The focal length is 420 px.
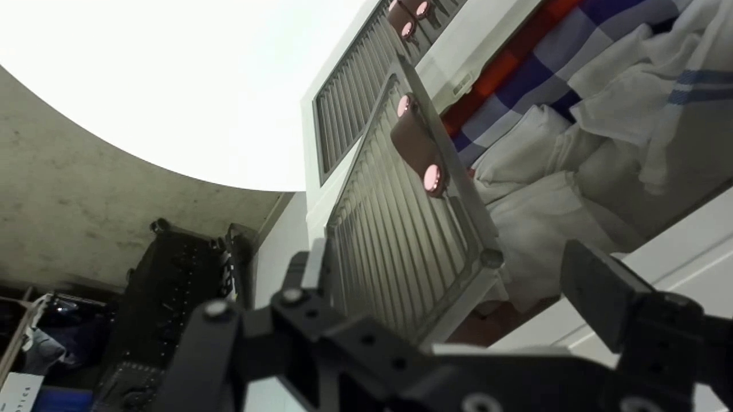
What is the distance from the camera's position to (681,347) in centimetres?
9.0

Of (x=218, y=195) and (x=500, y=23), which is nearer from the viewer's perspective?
(x=500, y=23)

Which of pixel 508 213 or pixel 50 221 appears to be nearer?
pixel 508 213

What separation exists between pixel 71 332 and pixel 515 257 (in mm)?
2384

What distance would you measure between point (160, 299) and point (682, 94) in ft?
5.693

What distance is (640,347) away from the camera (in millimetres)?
90

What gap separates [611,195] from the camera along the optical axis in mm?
392

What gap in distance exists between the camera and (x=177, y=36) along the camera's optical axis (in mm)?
586

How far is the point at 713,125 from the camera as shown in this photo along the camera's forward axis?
323 millimetres

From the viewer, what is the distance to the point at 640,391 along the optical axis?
7.5 cm

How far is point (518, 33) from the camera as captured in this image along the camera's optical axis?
337 mm

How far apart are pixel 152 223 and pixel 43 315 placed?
2.516 ft

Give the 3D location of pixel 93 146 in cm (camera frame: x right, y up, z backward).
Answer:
(-107.2, 23.5, -164.5)

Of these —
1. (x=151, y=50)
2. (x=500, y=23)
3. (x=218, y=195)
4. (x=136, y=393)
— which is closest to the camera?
(x=500, y=23)

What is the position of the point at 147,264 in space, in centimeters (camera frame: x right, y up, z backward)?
(-93.8, -24.8, -179.5)

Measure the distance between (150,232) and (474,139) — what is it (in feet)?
6.321

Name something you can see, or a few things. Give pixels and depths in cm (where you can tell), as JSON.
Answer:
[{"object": "cloths", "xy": [532, 155], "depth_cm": 40.3}, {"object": "strap handle", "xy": [416, 144]}]

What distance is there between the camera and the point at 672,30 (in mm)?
307
